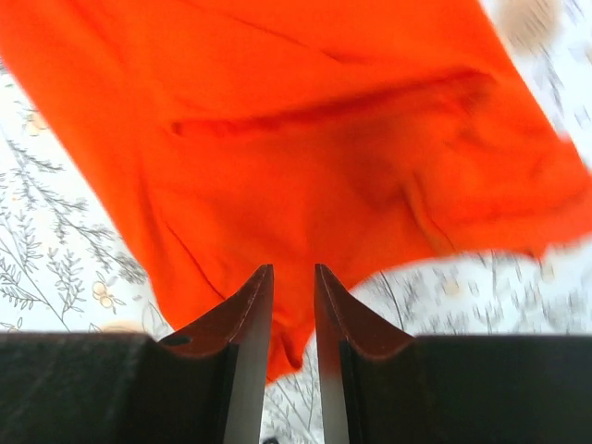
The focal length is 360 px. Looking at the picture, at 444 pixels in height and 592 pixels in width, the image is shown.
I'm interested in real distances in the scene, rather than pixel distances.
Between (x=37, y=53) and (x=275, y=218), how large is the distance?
5.85 inches

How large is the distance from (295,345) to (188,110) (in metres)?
0.15

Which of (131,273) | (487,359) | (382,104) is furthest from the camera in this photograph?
(131,273)

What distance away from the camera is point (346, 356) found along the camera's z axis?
0.06 m

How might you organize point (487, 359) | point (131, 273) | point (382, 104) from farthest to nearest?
point (131, 273)
point (382, 104)
point (487, 359)

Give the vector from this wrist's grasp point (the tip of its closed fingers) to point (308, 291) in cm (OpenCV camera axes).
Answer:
(0.8, 1.7, 5.3)

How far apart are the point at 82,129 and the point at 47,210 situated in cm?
6.3

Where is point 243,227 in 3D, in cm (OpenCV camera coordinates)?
(-2.8, 0.1, 19.4)

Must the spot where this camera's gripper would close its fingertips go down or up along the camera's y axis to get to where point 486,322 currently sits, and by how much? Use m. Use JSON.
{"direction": "down", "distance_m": 0.039}

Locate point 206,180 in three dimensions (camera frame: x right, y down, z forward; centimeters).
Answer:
(-4.7, -2.4, 19.1)

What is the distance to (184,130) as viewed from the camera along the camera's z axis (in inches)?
7.45

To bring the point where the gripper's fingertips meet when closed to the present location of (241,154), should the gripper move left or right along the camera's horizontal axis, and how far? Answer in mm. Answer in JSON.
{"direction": "left", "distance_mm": 27}

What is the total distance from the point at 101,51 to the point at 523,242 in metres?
0.24

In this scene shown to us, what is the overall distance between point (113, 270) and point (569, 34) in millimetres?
279

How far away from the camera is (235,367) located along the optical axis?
6.3 cm

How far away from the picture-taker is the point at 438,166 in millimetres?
180

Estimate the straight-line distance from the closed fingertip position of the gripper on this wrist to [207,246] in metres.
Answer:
0.07

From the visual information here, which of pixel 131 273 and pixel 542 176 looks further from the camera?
pixel 131 273

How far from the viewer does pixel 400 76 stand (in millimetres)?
175

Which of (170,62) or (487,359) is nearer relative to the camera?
(487,359)

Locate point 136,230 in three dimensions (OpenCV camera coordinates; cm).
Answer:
(-8.5, 0.3, 19.3)

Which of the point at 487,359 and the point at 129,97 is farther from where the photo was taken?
the point at 129,97

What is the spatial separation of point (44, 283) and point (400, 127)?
0.779 feet

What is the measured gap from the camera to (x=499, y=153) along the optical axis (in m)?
0.18

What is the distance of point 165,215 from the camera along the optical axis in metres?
0.19

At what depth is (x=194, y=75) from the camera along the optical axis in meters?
0.18

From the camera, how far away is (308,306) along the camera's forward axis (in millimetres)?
205
